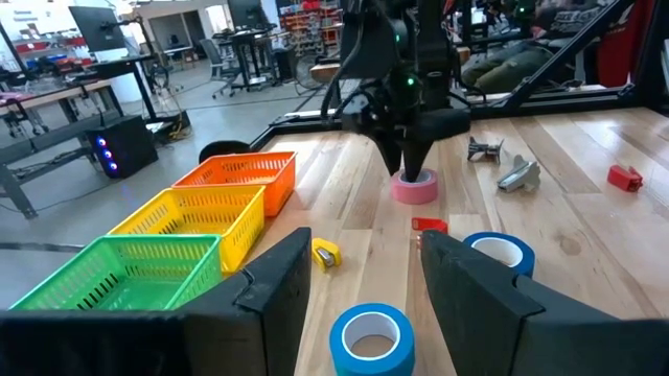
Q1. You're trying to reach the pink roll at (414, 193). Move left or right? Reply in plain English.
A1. Looks like right.

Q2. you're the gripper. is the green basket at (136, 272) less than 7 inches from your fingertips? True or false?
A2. false

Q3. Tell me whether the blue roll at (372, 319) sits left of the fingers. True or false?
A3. false

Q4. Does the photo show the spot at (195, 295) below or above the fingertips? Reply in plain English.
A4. The spot at (195, 295) appears below the fingertips in the photo.

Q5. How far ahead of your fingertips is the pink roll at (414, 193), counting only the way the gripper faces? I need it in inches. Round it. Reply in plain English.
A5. Close to 12 inches.

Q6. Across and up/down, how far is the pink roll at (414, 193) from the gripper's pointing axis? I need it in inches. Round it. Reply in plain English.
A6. Move 3 inches to the right and 4 inches down.

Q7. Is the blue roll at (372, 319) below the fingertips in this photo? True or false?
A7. True.

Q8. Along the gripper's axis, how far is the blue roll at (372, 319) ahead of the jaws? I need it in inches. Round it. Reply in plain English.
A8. 5 inches ahead.

